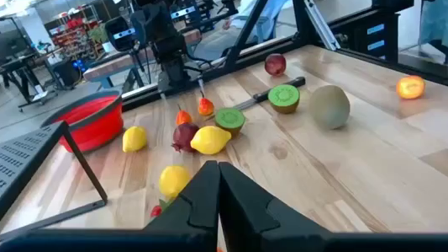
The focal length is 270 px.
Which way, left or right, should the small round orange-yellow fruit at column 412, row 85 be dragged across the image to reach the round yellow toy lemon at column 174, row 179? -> Left.
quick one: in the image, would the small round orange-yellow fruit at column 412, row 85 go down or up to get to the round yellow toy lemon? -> Down.
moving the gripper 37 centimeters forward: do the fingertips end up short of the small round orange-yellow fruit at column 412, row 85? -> Nope.
